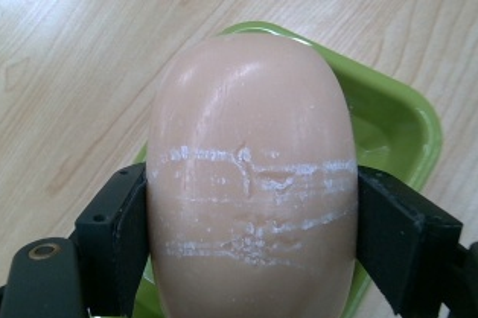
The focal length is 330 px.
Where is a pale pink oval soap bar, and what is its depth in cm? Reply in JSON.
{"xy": [251, 198], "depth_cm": 7.3}
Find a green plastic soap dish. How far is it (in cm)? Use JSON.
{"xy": [399, 120], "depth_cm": 12.1}
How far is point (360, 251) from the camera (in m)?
0.087
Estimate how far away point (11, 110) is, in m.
0.174
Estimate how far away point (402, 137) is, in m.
0.123
